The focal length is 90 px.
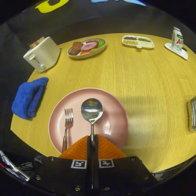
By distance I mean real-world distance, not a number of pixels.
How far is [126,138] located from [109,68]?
0.256 m

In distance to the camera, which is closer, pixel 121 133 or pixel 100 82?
pixel 121 133

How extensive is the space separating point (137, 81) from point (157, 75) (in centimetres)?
8.3

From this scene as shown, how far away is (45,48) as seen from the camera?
11.03 inches

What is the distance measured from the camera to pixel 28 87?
9.61 inches

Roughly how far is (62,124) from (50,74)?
0.282m

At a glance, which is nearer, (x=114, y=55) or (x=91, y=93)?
(x=91, y=93)

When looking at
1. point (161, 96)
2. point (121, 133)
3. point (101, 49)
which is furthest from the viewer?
point (101, 49)

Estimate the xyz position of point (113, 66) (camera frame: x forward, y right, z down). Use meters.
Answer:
(0.289, 0.057, -0.129)

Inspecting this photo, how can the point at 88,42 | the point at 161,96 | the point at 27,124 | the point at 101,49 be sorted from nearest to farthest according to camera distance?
the point at 161,96 → the point at 27,124 → the point at 101,49 → the point at 88,42

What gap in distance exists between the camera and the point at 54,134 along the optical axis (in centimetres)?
19.6

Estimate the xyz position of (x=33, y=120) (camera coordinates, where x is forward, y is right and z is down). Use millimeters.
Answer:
(252, -240, 95)

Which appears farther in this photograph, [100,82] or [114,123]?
[100,82]

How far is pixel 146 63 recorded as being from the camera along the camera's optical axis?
0.262 m

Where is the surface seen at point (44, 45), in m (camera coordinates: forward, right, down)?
(0.269, -0.241, -0.281)

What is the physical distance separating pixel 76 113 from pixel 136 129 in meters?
0.159

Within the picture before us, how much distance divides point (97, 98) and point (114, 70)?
5.04 inches

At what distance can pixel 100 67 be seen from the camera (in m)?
0.300

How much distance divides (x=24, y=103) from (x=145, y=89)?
15.20 inches

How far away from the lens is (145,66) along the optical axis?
0.257 metres

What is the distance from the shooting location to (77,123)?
8.38 inches

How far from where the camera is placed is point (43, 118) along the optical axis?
24.6 cm

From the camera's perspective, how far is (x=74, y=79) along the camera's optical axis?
299mm
